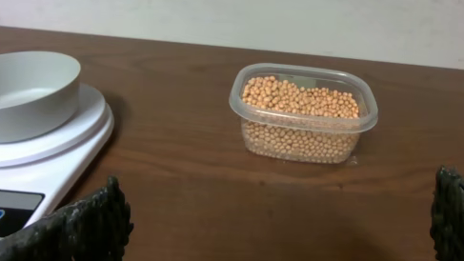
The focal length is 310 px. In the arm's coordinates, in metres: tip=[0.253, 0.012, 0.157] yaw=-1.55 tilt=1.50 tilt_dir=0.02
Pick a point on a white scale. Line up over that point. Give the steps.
White scale: pixel (26, 171)
Spot straight below the gripper: below the image
Error right in the image ≈ -0.213 m
Error up in the image ≈ 0.141 m
Image right, in the arm's axes = (cos(yaw), sin(yaw)) = (cos(-1.55), sin(-1.55)) = (0.021, -1.000)
Image up, in the arm's axes = (-sin(yaw), cos(yaw)) = (1.000, 0.021)
Move = error right × image right + error up × image up = -0.213 × (0.021, -1.000) + 0.141 × (1.000, 0.021) = (0.137, 0.216) m
Goal = tip + move = (0.253, 0.012) + (0.137, 0.216) = (0.390, 0.228) m
Length of the move = √(0.137² + 0.216²) = 0.256 m
Lined up before moving (within 0.02 m)? 0.256 ≥ 0.02, so no
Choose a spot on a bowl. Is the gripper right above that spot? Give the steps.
Bowl: pixel (24, 83)
Spot straight below the gripper: below the image
Error right in the image ≈ -0.272 m
Error up in the image ≈ 0.239 m
Image right, in the arm's axes = (cos(yaw), sin(yaw)) = (cos(-1.55), sin(-1.55)) = (0.021, -1.000)
Image up, in the arm's axes = (-sin(yaw), cos(yaw)) = (1.000, 0.021)
Move = error right × image right + error up × image up = -0.272 × (0.021, -1.000) + 0.239 × (1.000, 0.021) = (0.233, 0.277) m
Goal = tip + move = (0.253, 0.012) + (0.233, 0.277) = (0.486, 0.289) m
Length of the move = √(0.233² + 0.277²) = 0.362 m
Lined up (within 0.02 m)? 0.362 ≥ 0.02, so no
